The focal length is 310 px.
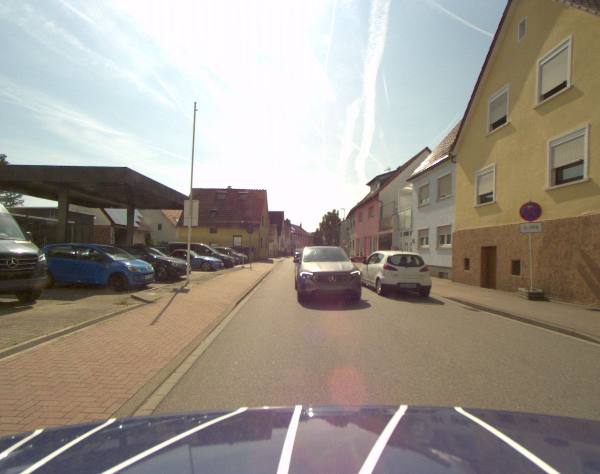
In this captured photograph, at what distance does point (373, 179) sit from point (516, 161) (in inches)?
762

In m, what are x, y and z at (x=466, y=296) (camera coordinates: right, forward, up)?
(6.08, 11.28, -2.17)

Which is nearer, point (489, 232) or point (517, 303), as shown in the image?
point (517, 303)

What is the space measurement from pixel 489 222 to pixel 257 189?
3136 centimetres

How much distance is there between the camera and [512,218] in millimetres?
10854

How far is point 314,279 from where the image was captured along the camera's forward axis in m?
9.19

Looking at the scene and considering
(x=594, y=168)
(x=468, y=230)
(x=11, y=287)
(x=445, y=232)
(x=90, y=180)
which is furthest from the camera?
(x=445, y=232)

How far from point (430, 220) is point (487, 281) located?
6.06 metres

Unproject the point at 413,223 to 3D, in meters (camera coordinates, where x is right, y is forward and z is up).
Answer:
(7.33, 20.19, 0.85)

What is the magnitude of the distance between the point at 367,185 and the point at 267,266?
44.1 ft

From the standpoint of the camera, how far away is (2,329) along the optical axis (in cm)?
577

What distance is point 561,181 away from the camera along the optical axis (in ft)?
29.8

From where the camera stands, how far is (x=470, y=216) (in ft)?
43.7

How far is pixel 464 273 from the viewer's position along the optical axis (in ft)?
44.6

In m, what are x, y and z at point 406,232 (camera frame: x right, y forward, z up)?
(7.40, 21.49, 0.26)

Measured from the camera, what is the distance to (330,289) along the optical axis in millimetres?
9104

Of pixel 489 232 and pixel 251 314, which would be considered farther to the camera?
pixel 489 232

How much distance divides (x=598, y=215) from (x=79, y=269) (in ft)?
46.4

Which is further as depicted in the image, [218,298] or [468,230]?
[468,230]

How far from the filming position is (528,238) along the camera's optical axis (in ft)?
30.4

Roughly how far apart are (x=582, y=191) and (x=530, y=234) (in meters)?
1.59

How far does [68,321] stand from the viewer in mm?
6588

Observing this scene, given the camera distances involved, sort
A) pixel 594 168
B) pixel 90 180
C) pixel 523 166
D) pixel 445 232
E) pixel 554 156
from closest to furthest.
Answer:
1. pixel 594 168
2. pixel 554 156
3. pixel 523 166
4. pixel 90 180
5. pixel 445 232
